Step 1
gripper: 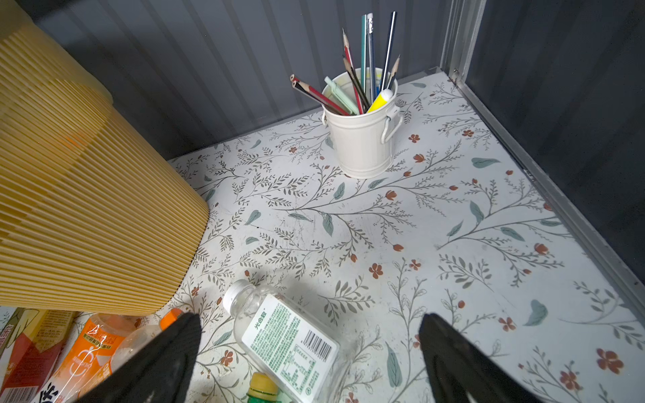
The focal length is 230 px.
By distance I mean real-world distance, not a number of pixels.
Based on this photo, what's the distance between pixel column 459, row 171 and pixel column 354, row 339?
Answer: 249 mm
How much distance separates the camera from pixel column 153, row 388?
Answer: 69 mm
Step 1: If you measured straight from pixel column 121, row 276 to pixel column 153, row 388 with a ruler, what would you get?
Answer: 281 mm
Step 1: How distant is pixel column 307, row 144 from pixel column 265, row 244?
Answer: 194 mm
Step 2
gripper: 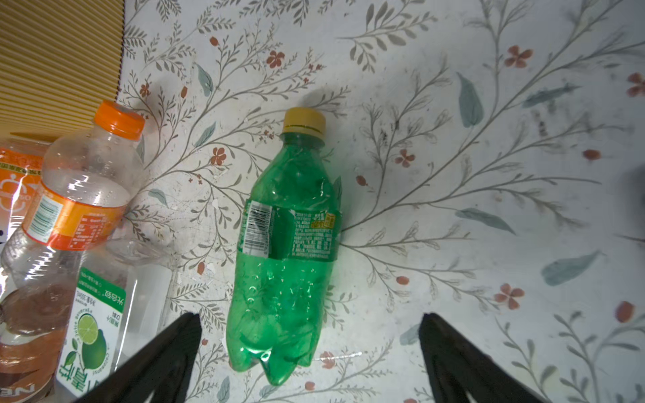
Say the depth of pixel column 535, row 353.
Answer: 137 mm
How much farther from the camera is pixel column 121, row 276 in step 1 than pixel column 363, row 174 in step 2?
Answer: 111 mm
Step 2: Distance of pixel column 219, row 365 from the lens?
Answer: 196 mm
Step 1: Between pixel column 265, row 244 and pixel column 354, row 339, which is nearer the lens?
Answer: Pixel column 354, row 339
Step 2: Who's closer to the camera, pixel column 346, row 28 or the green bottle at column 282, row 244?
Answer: The green bottle at column 282, row 244
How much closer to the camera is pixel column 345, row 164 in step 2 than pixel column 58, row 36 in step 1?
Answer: 189 mm
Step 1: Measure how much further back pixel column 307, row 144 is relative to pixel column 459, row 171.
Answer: 117 mm
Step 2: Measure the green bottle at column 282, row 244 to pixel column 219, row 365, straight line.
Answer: 138 mm
